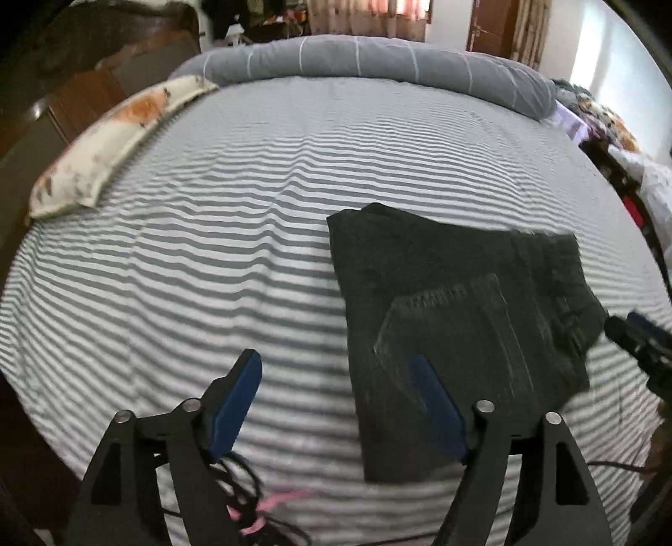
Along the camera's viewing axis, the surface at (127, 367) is eighteen centimetres out.
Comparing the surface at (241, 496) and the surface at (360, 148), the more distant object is the surface at (360, 148).
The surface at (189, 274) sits twenty-four centimetres from the camera.
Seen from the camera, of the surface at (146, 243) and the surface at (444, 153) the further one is the surface at (444, 153).
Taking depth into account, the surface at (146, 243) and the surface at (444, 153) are forty-eight centimetres apart.
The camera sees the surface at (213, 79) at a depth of sixty-eight centimetres.
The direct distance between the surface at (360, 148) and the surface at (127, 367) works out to forty-three centimetres.
